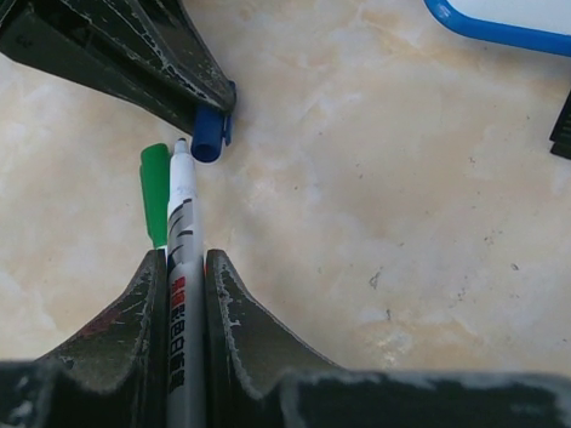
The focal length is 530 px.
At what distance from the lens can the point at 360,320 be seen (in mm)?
174

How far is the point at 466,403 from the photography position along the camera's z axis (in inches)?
1.41

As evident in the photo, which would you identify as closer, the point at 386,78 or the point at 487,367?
the point at 487,367

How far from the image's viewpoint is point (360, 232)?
0.18m

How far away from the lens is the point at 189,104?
0.19 metres

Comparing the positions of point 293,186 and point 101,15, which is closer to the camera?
point 101,15

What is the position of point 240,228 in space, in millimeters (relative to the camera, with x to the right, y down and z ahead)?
(-17, 5, 194)

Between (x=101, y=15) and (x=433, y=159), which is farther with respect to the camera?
(x=433, y=159)

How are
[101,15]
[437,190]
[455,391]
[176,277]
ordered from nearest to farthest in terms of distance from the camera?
[455,391] < [176,277] < [101,15] < [437,190]

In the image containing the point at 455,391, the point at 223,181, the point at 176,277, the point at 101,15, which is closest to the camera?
the point at 455,391

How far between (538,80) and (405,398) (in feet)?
0.57

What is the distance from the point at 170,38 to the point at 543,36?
11.7 centimetres

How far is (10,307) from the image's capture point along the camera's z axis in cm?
20.9

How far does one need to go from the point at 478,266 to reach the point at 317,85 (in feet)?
0.28

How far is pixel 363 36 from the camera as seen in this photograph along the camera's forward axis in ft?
0.67

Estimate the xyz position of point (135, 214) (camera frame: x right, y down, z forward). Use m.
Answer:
(-0.061, 0.000, 0.206)

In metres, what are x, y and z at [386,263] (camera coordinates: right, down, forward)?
(0.032, 0.016, 0.178)

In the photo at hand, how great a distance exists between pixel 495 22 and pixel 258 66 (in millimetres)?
87

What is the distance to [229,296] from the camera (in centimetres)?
10.5

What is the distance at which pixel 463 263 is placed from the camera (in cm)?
17.2

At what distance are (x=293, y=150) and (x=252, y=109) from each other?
1.01 inches

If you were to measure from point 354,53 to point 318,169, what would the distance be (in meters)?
0.05

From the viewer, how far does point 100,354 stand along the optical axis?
74 millimetres
